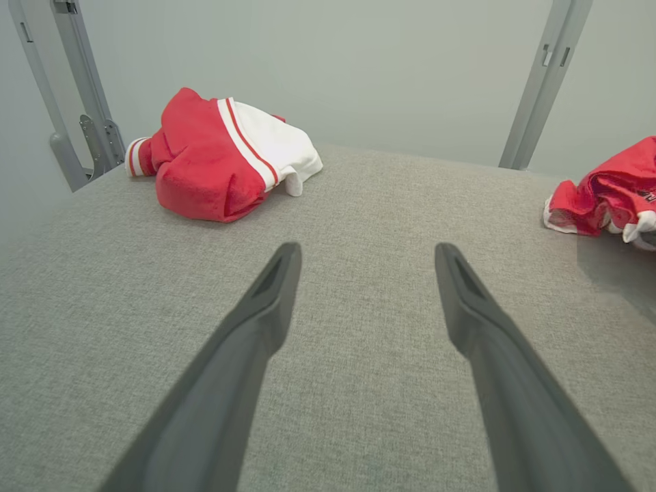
Which one is closer up, point (103, 424) or point (113, 211)?

point (103, 424)

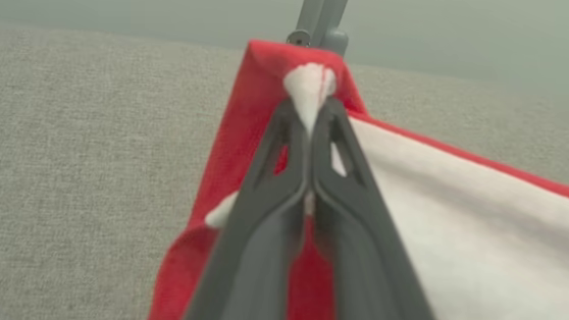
Which one is closer up, point (541, 45) or point (153, 74)?

point (153, 74)

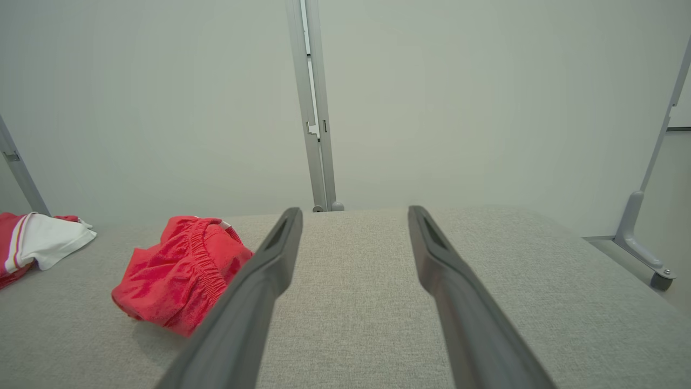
Which one is closer up, point (530, 27) or point (157, 252)?

point (157, 252)

